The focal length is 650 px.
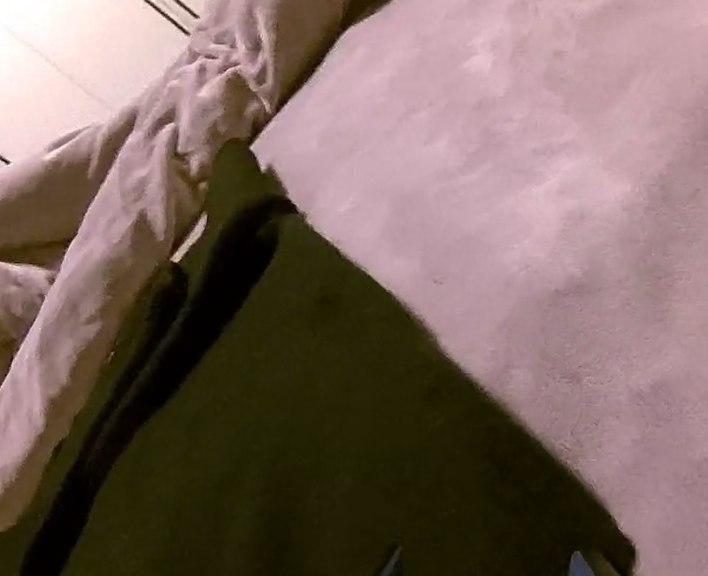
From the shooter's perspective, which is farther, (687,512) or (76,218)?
(76,218)

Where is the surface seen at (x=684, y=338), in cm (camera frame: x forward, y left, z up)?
(15.0, -8.1, -1.1)

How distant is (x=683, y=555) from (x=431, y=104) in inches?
12.89

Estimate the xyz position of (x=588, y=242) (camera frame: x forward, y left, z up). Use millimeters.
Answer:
(194, -70, 15)

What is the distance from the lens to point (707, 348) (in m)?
0.143

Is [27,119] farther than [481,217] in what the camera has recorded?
Yes

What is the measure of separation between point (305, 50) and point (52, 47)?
1.726m

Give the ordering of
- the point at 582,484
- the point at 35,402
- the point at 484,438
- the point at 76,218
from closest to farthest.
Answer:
the point at 582,484, the point at 484,438, the point at 35,402, the point at 76,218

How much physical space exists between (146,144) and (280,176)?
12.87 inches

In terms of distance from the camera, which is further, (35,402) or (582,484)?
(35,402)

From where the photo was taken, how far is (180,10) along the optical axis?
83.20 inches

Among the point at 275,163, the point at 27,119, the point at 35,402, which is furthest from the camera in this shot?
the point at 27,119

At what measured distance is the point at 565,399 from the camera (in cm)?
16.9

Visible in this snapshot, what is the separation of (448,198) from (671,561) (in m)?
0.201

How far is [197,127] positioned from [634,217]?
69.2 cm

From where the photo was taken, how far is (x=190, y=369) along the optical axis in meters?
0.438

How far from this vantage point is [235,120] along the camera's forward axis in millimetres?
795

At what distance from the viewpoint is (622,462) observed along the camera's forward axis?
0.477ft

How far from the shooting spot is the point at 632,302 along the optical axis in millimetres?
168

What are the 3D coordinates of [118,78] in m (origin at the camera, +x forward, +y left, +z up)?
(2.156, 0.838, 0.746)

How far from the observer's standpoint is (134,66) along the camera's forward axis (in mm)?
2155

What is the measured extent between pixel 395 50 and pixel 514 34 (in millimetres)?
214

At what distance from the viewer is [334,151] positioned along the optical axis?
50.1 centimetres
